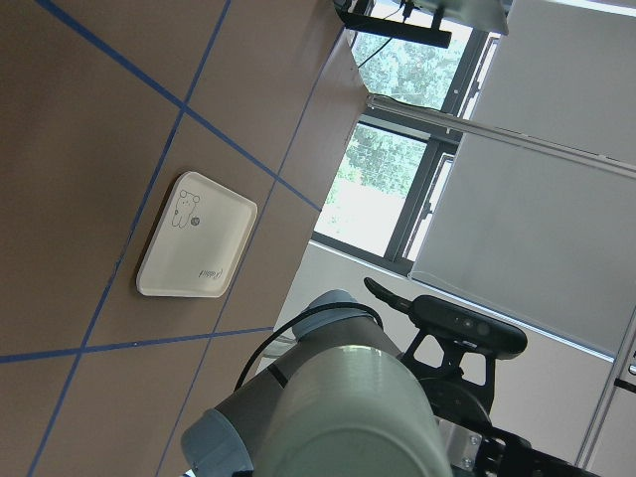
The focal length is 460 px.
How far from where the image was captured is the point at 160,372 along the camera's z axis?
36.24 inches

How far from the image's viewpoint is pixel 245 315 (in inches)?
47.44

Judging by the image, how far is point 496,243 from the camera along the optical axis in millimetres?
2415

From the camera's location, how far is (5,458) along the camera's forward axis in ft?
2.06

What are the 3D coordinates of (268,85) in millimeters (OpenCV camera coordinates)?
(-96, -302, 900)

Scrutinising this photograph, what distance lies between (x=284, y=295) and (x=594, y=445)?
920 millimetres

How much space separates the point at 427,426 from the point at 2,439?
26.06 inches

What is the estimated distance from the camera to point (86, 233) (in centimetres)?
61.7

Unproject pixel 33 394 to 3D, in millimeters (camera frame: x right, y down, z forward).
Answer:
(-392, 212, 633)

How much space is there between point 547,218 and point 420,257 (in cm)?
66.4

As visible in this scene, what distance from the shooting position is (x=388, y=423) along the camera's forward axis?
173 mm

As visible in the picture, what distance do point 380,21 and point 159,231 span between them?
0.83 metres

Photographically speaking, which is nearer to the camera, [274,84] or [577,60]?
[274,84]

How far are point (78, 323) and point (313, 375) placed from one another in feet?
1.90

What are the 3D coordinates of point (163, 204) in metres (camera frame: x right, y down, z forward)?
(-0.248, -0.058, 0.742)

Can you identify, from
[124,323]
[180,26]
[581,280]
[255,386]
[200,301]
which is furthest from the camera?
[581,280]

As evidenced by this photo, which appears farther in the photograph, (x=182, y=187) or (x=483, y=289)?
(x=483, y=289)

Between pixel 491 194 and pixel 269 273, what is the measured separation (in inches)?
64.16

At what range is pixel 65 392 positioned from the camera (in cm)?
69.0

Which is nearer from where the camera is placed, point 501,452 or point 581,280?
point 501,452

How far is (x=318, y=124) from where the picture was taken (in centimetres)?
118.6

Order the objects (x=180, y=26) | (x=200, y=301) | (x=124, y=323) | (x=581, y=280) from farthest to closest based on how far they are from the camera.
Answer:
(x=581, y=280), (x=200, y=301), (x=124, y=323), (x=180, y=26)

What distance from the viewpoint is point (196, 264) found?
35.27 inches
